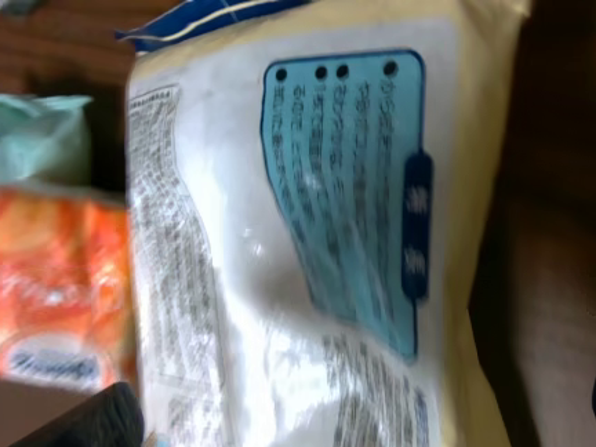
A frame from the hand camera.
Operator: Imagine wiping the image blank with a sideways stroke beginning at the left border. Does the crinkled turquoise plastic packet located at (20, 140) vanish ahead of the centre point?
Robot: Yes
Operator: In a top-to-bottom list of what's in the photo, would the crinkled orange packet located at (57, 337) be placed after the crinkled turquoise plastic packet located at (20, 140)?
Robot: Yes
Operator: If the picture were flipped upside down, would the crinkled turquoise plastic packet located at (20, 140) be below the crinkled orange packet located at (57, 337)?
Robot: Yes
